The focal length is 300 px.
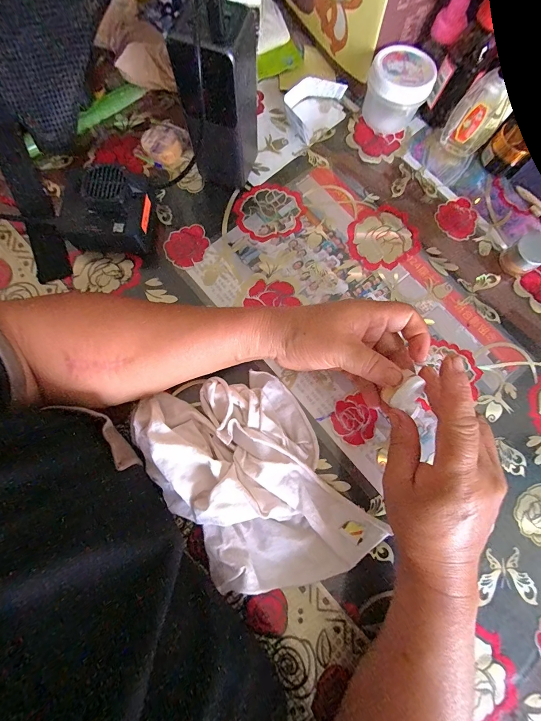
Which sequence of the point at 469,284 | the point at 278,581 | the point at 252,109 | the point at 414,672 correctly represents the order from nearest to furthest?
the point at 414,672
the point at 278,581
the point at 252,109
the point at 469,284

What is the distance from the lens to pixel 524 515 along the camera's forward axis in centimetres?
27.3

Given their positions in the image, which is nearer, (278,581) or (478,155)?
(278,581)

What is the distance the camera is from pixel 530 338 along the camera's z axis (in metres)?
0.310

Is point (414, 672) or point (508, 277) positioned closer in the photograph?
point (414, 672)

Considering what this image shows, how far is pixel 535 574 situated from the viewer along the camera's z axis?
265 millimetres

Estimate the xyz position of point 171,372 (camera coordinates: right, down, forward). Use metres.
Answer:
(-0.081, 0.010, 0.249)

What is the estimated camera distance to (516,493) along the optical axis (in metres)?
0.278

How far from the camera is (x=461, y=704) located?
0.186 m

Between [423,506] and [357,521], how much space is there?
0.092 meters

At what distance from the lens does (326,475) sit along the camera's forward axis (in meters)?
0.277

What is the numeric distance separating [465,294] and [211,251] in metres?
0.270

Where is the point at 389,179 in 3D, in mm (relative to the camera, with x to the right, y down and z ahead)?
(135, -205, 346)

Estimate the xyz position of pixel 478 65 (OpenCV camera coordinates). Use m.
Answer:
(0.207, -0.293, 0.303)

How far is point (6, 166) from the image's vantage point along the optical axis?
0.325 metres

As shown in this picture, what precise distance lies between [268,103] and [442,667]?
53.9 cm

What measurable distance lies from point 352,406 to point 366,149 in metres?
0.297

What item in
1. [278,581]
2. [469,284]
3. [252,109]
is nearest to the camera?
[278,581]

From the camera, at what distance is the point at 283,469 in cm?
25.0

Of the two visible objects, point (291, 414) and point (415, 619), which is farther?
point (291, 414)

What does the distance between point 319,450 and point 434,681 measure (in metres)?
0.158

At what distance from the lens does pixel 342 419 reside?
0.944ft

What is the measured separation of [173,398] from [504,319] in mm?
342
